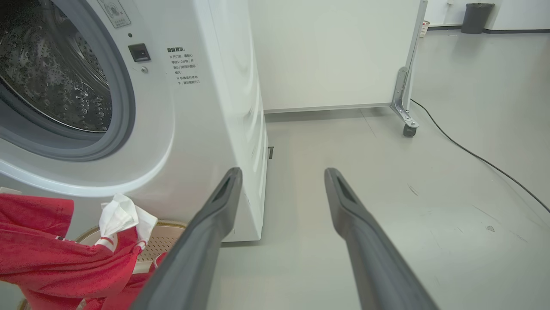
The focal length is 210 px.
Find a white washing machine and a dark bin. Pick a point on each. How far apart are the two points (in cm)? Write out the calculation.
White washing machine: at (132, 121), depth ≈ 31.7 cm
Dark bin: at (470, 26), depth ≈ 208.7 cm
Offset across the image ≈ 263.5 cm
Depth offset = 208.7 − 31.7 = 177.0 cm
Straight-line distance = √(offset across the image² + depth offset²) = √(263.5² + 177.0²) = 317.4 cm
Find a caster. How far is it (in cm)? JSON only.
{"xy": [409, 130], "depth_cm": 80.0}
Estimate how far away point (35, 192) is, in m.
0.394
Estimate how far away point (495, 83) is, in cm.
110.9
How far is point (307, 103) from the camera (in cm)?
92.0
